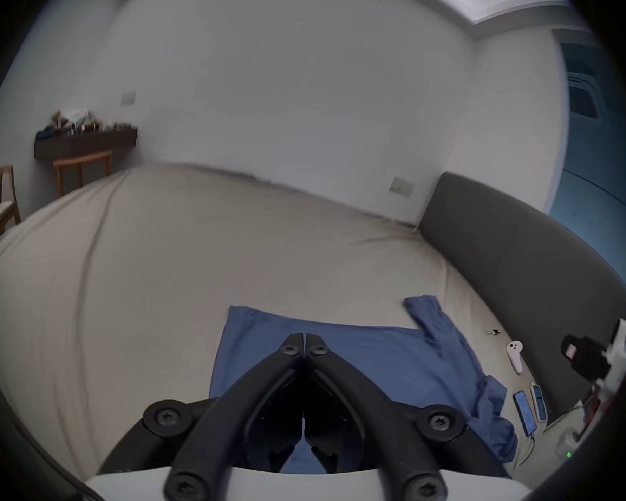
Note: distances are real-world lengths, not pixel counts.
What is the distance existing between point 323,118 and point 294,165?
1.134 feet

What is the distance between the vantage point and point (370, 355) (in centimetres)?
34.7

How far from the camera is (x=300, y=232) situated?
719 millimetres

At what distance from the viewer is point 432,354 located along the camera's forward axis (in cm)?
37.6

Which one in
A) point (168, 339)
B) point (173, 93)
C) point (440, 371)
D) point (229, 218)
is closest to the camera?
point (168, 339)

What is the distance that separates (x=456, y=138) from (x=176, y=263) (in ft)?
5.736

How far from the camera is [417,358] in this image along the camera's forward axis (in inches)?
14.08

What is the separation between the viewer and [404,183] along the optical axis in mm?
1248

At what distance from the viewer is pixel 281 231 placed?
26.61 inches

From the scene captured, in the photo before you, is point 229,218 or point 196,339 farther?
point 229,218

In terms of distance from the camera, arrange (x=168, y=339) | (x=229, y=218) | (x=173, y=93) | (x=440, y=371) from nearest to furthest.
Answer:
1. (x=168, y=339)
2. (x=440, y=371)
3. (x=229, y=218)
4. (x=173, y=93)

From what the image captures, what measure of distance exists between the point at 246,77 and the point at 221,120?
12.63 inches

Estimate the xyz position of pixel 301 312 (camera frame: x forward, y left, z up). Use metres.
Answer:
(0.400, 0.022, -0.128)

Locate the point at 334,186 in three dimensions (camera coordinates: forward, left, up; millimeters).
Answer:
(1253, -145, 419)

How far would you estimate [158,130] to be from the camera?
953mm

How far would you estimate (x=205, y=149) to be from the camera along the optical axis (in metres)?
1.076

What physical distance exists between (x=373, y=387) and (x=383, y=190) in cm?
137.5

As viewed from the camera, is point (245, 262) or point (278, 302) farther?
point (245, 262)

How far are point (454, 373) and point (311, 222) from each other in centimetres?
72.7

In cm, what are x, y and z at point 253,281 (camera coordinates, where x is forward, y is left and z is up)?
(42.9, 13.3, -6.9)

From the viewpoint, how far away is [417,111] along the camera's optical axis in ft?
3.275

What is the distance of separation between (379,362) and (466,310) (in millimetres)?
527

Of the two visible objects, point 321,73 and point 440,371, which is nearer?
point 440,371
